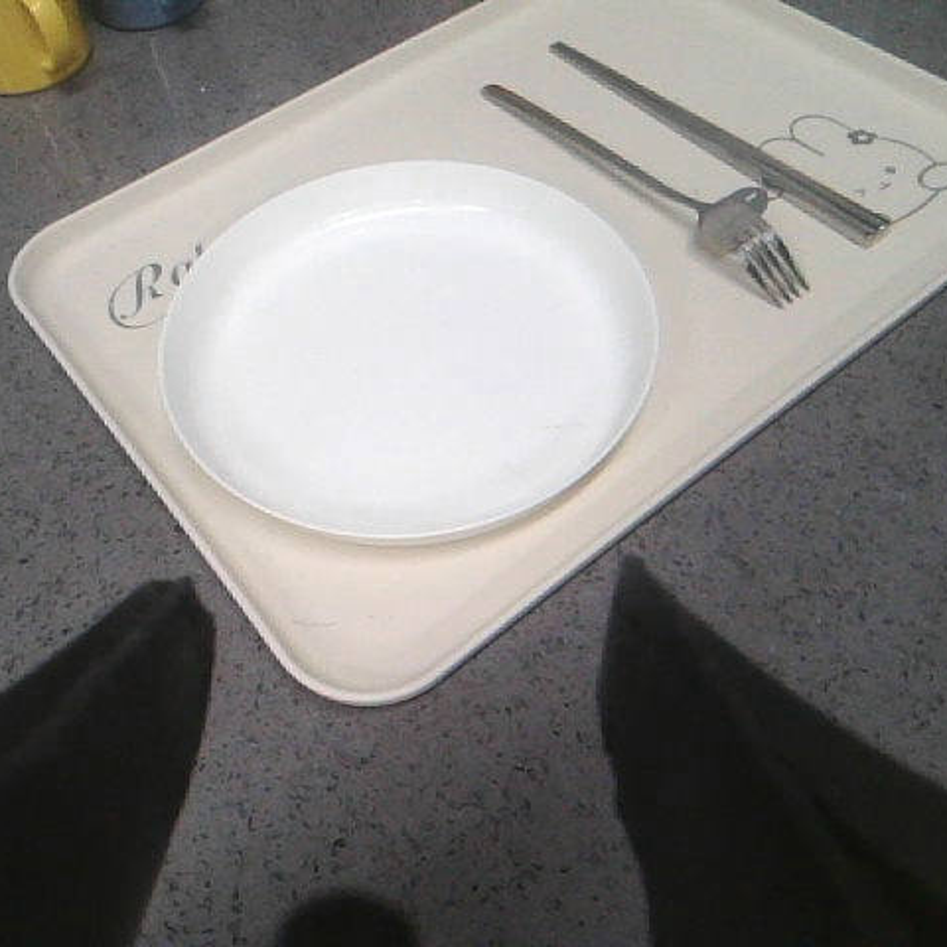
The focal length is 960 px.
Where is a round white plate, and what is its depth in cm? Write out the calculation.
Pixel: (415, 344)
Edges: (160, 352), (655, 352)
Size in the image = 655 - 160 = 495 px
Actual size ≈ 18.4 cm
Distance = focal length · actual size / size in the image = 960 · 18.4 / 495 = 35.7 cm
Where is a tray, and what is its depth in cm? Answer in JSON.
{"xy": [367, 622], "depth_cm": 31.1}
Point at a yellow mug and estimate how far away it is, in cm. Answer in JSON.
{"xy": [16, 48], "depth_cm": 48.6}
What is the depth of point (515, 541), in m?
0.33
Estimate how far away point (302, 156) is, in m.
0.46
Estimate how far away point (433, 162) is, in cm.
41.8
